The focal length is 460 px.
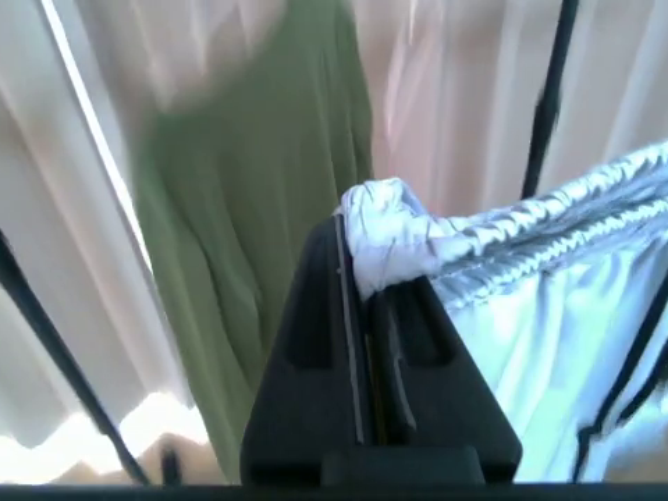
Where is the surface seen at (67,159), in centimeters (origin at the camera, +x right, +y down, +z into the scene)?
(-42.5, -14.5, 69.9)

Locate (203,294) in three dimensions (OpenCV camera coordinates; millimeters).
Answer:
(-118, 40, 403)

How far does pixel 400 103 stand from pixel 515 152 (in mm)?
314

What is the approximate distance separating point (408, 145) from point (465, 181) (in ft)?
0.587

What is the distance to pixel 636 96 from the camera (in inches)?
39.48

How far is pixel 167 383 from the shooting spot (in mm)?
1059

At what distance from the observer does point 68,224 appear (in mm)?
759

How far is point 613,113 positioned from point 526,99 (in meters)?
0.246

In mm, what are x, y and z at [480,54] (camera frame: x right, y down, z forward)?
(267, -357, 828)

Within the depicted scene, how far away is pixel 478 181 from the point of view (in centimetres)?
100.1

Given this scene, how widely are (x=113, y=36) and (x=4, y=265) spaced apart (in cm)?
35.6

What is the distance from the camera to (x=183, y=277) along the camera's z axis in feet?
1.245

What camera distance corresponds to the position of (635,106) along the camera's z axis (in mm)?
1017

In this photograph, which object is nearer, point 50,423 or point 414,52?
point 414,52

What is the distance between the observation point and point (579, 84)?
93.1cm

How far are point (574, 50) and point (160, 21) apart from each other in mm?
758

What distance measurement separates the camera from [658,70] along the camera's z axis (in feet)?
3.214

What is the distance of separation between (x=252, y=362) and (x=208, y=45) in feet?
1.580

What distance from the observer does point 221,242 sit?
415mm

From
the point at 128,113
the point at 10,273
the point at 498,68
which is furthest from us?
the point at 498,68

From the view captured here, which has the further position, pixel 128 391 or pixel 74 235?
pixel 128 391

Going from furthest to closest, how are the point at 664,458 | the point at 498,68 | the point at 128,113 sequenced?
the point at 664,458 → the point at 498,68 → the point at 128,113

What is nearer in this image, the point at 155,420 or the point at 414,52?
the point at 414,52
